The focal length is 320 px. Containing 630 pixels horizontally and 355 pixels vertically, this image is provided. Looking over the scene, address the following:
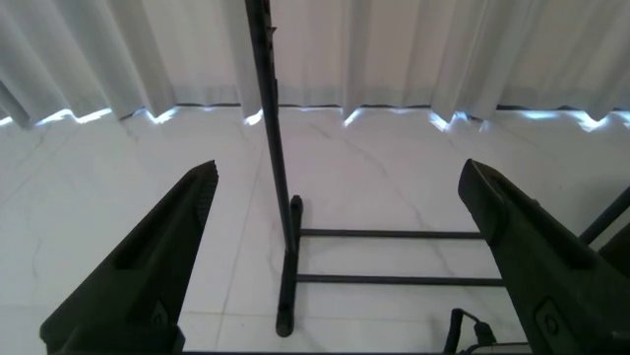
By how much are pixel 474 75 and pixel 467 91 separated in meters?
0.07

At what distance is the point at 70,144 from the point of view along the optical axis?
1211mm

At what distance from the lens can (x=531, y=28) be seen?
1.03m

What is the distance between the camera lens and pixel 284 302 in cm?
73.5

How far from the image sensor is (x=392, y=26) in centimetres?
112.6

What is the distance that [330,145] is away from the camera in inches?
47.28

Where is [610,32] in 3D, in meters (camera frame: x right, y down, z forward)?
(1.021, -0.500, 1.087)

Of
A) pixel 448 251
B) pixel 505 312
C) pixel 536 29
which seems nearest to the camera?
pixel 505 312

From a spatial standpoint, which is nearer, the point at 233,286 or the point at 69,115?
the point at 233,286

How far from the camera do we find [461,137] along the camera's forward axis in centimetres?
122.4

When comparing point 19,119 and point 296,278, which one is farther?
point 19,119

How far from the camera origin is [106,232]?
92.3 cm

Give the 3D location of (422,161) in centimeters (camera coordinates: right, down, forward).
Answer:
(38.9, -5.9, 113.1)

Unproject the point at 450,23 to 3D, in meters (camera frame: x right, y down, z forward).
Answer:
(0.482, -0.544, 1.113)

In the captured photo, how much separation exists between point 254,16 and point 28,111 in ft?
4.61

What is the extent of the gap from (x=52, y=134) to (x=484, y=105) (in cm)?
170.9

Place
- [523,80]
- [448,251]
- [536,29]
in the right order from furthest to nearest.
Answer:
[523,80], [536,29], [448,251]

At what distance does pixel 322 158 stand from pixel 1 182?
1.09m

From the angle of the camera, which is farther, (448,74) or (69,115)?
(69,115)

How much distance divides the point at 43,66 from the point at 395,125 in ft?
4.49

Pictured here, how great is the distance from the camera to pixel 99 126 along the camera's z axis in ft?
4.25

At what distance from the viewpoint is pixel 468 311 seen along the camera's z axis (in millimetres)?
755

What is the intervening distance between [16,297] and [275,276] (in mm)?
644
